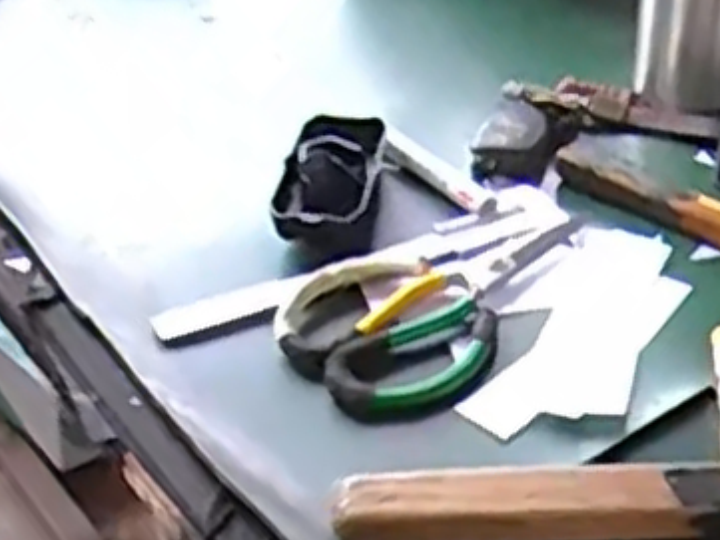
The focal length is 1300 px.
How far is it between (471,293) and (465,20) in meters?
0.48

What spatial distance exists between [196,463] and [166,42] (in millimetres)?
501

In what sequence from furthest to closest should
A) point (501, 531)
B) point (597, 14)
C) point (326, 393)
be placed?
point (597, 14) > point (326, 393) > point (501, 531)

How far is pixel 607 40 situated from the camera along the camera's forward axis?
1.08 metres

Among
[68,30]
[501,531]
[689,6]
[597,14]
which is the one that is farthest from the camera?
[597,14]

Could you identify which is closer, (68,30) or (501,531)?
(501,531)

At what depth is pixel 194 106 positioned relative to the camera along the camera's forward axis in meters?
1.04

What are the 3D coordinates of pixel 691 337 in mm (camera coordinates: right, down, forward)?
(164, 34, 632)

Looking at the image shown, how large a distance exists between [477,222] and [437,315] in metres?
0.09

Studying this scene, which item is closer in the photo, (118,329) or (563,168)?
(118,329)

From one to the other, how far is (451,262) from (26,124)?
0.41m

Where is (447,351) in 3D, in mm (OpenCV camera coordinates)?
(43, 40, 631)

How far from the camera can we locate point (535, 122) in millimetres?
791

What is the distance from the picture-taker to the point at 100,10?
97.0cm

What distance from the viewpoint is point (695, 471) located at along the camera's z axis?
539 mm

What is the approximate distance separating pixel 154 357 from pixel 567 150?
27.3cm

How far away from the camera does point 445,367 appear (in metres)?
0.62

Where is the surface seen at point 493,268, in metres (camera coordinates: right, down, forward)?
(0.071, -0.001, 0.680)

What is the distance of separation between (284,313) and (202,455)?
0.10 metres

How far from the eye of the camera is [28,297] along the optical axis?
69.9cm

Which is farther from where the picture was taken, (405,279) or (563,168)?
(563,168)

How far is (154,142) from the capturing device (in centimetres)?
102.8

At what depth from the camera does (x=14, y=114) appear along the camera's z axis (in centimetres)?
94.8
